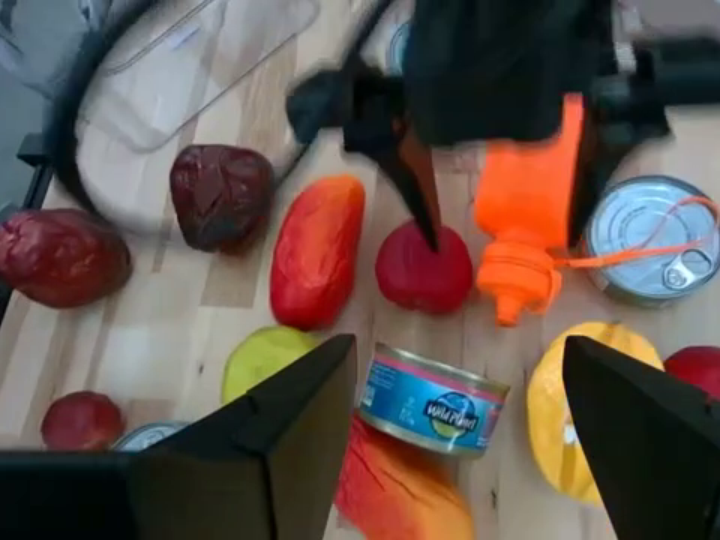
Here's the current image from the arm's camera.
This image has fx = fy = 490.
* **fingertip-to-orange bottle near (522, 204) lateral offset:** right: 0.056 metres
